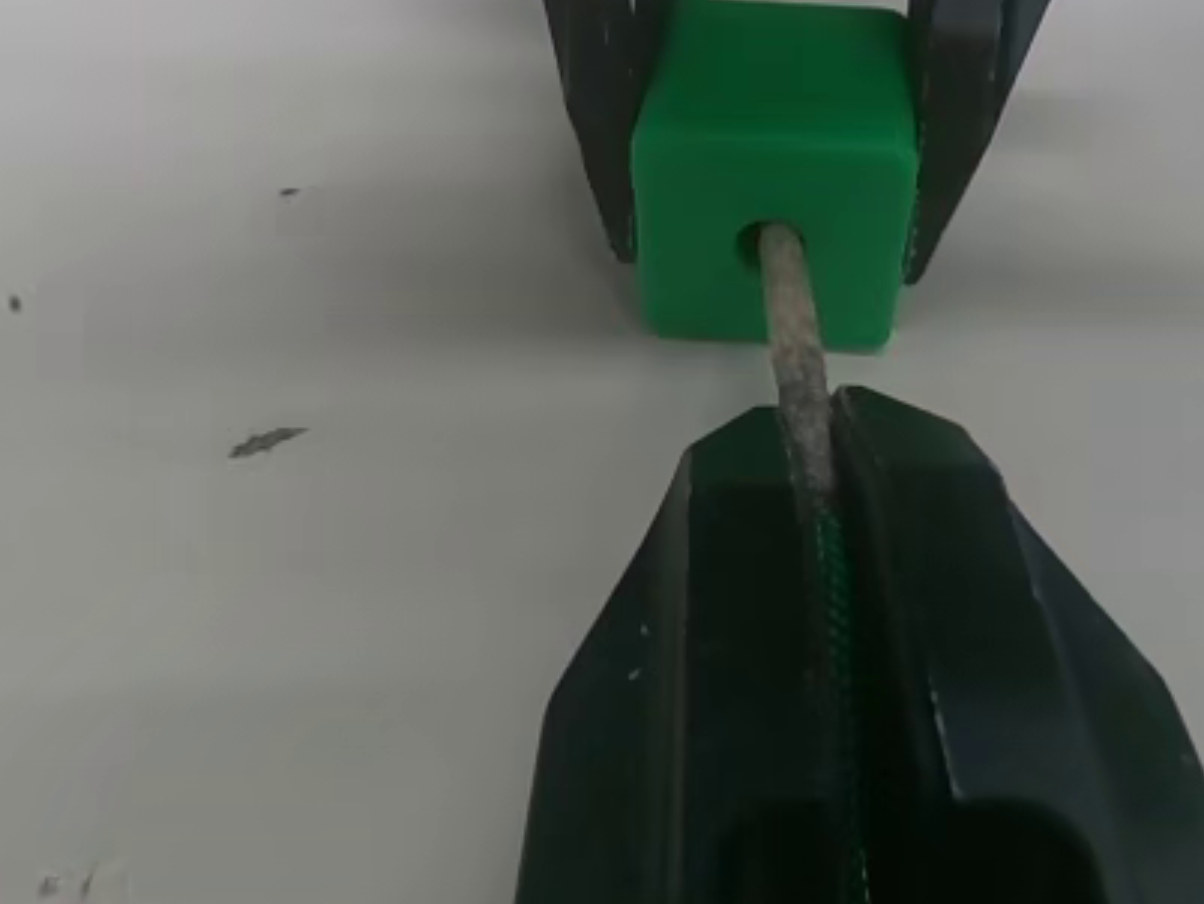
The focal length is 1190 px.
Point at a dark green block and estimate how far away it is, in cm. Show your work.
Pixel: (771, 214)
Endpoints: (631, 164), (918, 184)
Span in pixels = sqrt((918 - 631)^2 + (184 - 164)^2) = 288 px
True span: about 2.9 cm
Distance from the camera = focal length * true span / span in pixels = 1190 * 2.9 / 288 = 12.0 cm
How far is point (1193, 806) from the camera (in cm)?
6.1
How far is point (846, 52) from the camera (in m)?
0.13
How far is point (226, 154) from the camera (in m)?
0.16
